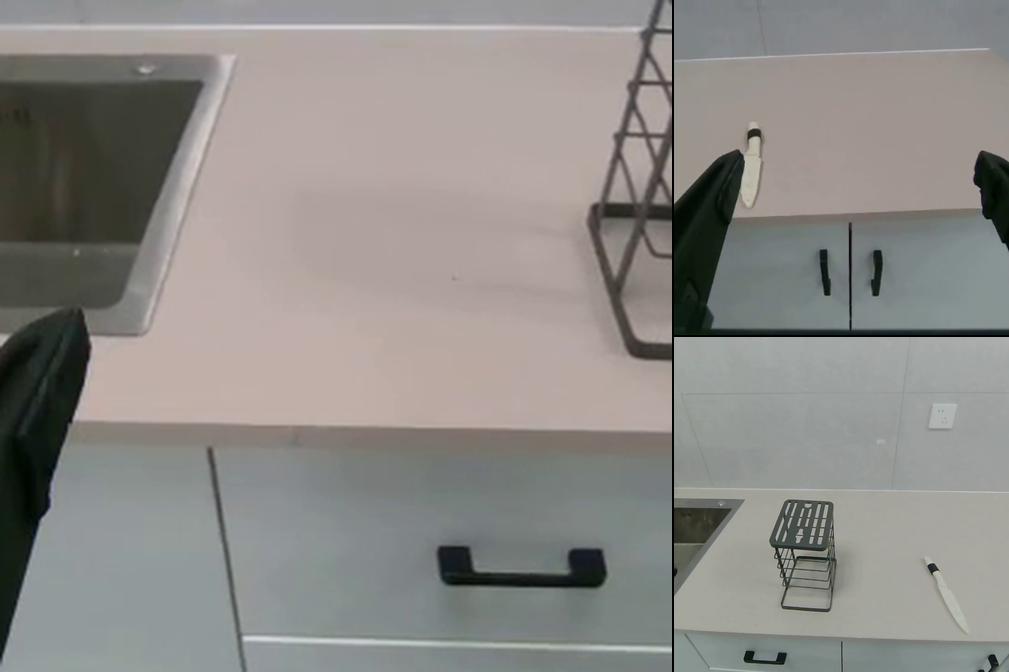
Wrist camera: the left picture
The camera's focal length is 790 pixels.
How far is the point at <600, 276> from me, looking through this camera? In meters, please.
Its depth is about 0.459 m.
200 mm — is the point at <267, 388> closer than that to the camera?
No
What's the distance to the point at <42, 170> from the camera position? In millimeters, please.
Close to 732 mm.
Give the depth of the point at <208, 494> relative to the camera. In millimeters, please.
I'd estimate 413 mm.
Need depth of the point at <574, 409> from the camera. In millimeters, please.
Its depth is about 378 mm.
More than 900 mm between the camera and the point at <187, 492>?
No
